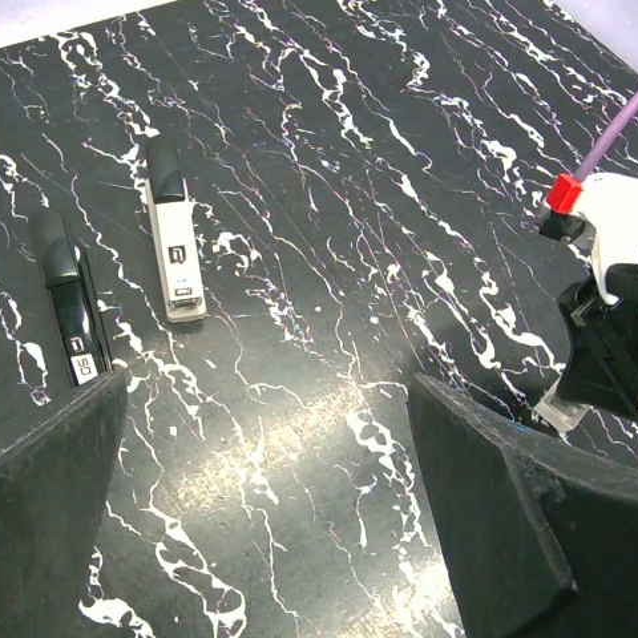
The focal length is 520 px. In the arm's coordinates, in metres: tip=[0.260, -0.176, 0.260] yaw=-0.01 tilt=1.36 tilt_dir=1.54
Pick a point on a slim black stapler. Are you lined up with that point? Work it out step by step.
Slim black stapler: at (69, 313)
Spot straight below the gripper: (224, 509)
Error right in the image: about -0.119 m
Error up in the image: about 0.125 m
Image right, in the arm's axes = (cos(yaw), sin(yaw)) = (cos(-0.01), sin(-0.01)) = (1.000, -0.010)
Image up, in the arm's axes = (-sin(yaw), cos(yaw)) = (0.010, 1.000)
Move = error right * image right + error up * image up = -0.119 * (1.000, -0.010) + 0.125 * (0.010, 1.000) = (-0.118, 0.126) m
Target = tip + move = (0.260, -0.176) + (-0.118, 0.126) = (0.142, -0.050) m
Length of the move = sqrt((-0.118)^2 + 0.126^2) = 0.173 m
Lined up (within 0.02 m)? 0.173 >= 0.02, so no
